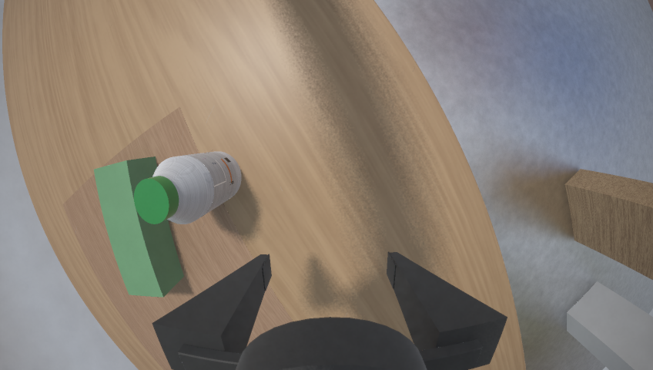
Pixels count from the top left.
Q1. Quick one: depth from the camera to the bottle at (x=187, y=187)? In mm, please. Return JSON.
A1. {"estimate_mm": 168}

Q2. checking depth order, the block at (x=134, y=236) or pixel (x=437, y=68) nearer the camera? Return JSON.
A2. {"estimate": "block at (x=134, y=236)"}

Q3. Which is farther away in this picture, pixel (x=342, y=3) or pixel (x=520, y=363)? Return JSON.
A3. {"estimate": "pixel (x=520, y=363)"}

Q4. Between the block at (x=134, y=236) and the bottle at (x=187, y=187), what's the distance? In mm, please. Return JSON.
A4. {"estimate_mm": 124}

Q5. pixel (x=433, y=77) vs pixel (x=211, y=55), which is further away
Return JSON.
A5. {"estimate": "pixel (x=433, y=77)"}

